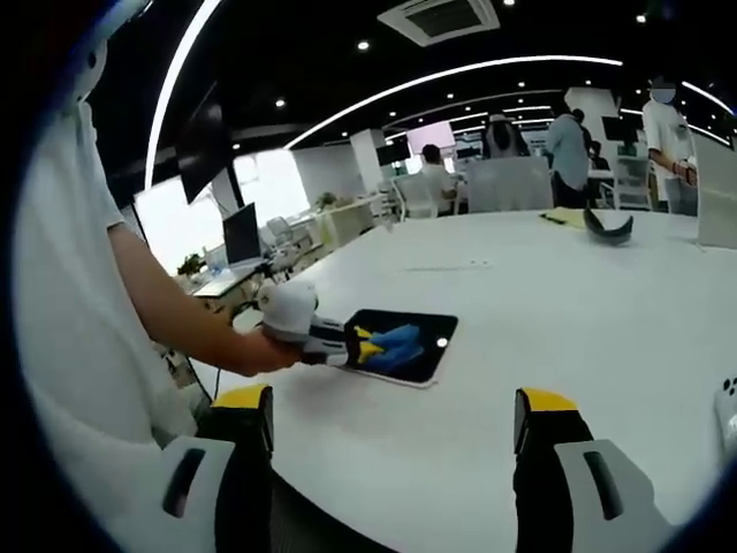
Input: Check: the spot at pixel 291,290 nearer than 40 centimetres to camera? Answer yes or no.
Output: yes
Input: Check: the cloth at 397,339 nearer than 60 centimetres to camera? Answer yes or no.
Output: yes
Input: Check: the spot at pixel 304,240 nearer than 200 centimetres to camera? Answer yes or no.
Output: no
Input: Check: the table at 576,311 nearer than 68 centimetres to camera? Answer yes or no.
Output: yes
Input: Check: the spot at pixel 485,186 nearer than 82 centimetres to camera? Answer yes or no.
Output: no
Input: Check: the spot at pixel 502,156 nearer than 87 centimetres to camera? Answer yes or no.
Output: no
